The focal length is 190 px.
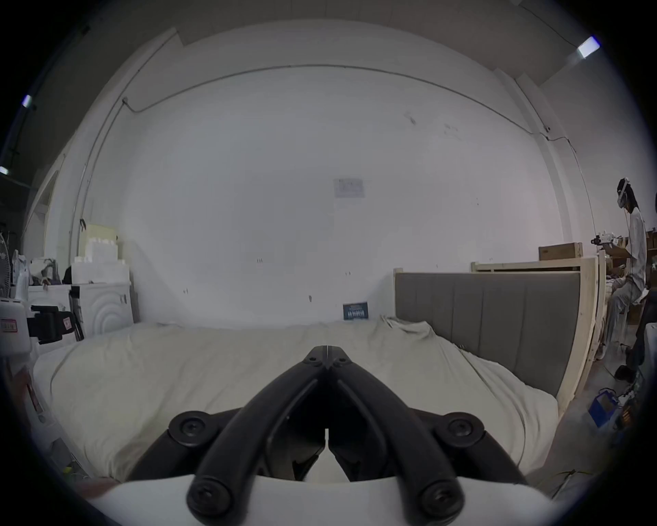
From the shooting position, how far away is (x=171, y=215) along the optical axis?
1234 millimetres

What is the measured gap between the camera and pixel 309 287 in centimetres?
132.8

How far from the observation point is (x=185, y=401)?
14.18 inches

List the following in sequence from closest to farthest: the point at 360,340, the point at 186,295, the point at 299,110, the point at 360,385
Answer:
the point at 360,385 < the point at 360,340 < the point at 186,295 < the point at 299,110

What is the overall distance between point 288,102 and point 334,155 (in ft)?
2.498

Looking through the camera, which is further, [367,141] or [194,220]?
[367,141]

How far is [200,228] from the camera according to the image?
1.261 m

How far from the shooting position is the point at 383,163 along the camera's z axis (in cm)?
143.1

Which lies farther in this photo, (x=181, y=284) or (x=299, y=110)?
(x=299, y=110)

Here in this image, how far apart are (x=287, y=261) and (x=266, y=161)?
80.7cm

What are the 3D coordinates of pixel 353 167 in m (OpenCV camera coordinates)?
(0.196, -0.750, 1.403)

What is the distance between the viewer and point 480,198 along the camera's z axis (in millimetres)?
1523

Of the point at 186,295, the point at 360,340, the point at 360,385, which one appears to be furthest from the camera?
the point at 186,295

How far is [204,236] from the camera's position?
1.264 meters

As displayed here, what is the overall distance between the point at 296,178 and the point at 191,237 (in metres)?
0.934

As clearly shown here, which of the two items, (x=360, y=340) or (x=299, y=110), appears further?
(x=299, y=110)

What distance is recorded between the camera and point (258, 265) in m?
1.300

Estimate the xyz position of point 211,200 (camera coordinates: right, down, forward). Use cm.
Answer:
(-90.3, -48.0, 127.5)

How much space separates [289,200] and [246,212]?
326 millimetres

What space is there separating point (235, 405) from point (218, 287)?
1.041 meters

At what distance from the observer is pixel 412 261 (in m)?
1.410

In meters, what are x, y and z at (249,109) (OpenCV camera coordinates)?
(-0.732, -1.424, 1.328)

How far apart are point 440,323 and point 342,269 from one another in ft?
2.562
